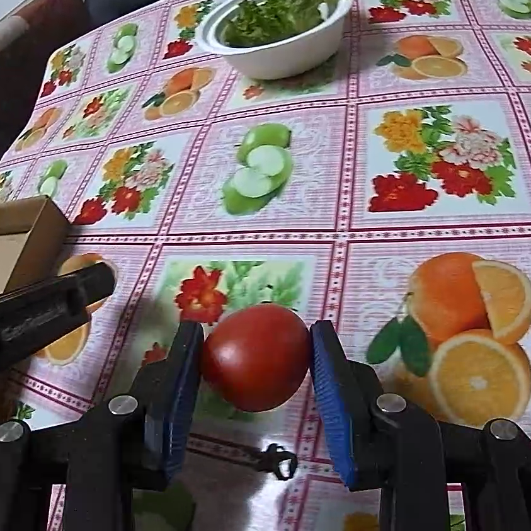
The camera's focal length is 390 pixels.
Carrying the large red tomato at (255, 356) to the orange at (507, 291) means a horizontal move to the right in the frame.
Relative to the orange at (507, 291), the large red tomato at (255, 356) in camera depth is closer.
